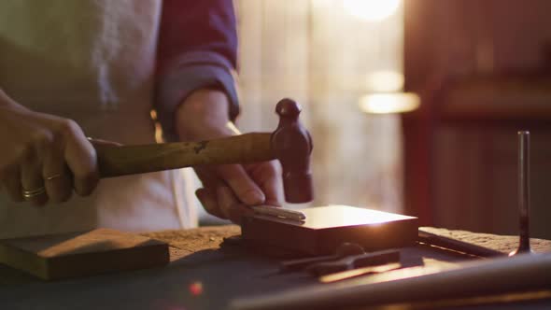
**Can you estimate how wide the blue denim cuff seen at x=190, y=82 actually is?
[1] 16.8 centimeters
[2] 27.6 centimeters
[3] 45.5 centimeters
[4] 10.2 centimeters**
4

**The metal hammer head seen at x=293, y=152: how wide?
[1] 3.4 centimeters
[2] 5.3 centimeters
[3] 8.2 centimeters
[4] 12.8 centimeters**
1

**How long is the small metal workpiece seen at x=523, y=192?
[1] 2.9 centimeters
[2] 10.2 centimeters
[3] 5.4 centimeters
[4] 19.1 centimeters**
2

**What distance is the blue denim cuff seen at x=190, y=82 from the camera at?
[1] 79.1 centimeters
[2] 117.0 centimeters**
2

**Depth to the small metal workpiece seen at x=523, y=192, please.
[1] 154.6 centimeters
[2] 46.9 centimeters
[3] 25.9 centimeters
[4] 85.2 centimeters**
4

**What's the z-distance of the hammer seen at x=227, y=151 from the camera?
[1] 95.6 centimeters
[2] 176.8 centimeters**
1

**Estimate the distance that separates the small metal workpiece seen at x=523, y=192 and the hammer seen at x=227, y=151.
[1] 17.3 centimeters
[2] 44.3 centimeters
[3] 10.8 centimeters
[4] 27.7 centimeters**
4

**how big is the metal hammer head seen at x=293, y=152 lengthwise
[1] 9.6 centimeters
[2] 5.2 centimeters**
1

